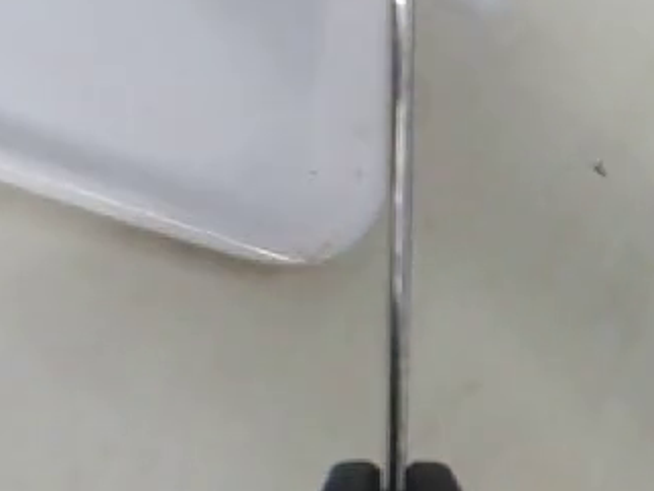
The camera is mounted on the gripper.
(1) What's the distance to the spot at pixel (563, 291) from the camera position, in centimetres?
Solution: 28.0
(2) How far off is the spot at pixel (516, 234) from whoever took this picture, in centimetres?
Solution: 27.5
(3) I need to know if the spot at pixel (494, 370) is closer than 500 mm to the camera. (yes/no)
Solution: Yes.
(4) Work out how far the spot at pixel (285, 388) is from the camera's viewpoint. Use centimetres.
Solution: 22.2
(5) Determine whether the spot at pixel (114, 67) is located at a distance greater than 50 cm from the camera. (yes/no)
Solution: No.
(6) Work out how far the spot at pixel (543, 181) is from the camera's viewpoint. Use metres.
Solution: 0.287
